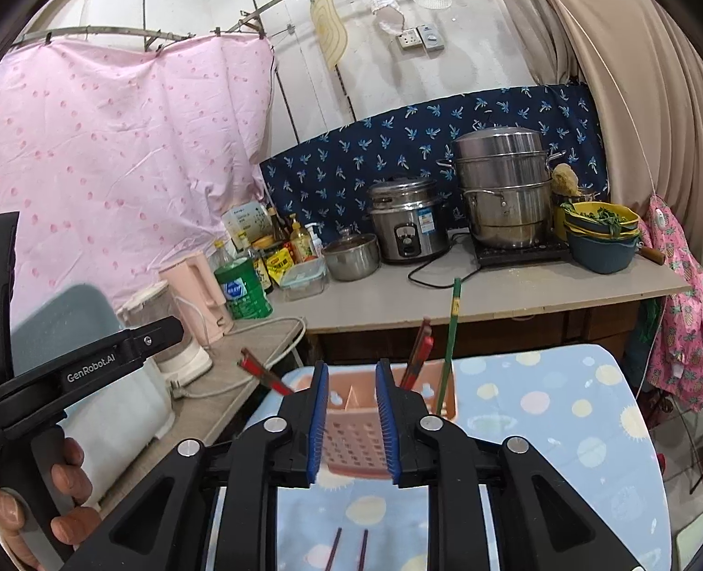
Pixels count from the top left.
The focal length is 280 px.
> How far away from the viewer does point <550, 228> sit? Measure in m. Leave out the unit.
0.67
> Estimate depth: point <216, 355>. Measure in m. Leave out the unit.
0.64
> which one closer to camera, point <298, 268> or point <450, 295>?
point <450, 295>
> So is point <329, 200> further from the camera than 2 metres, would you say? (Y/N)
N
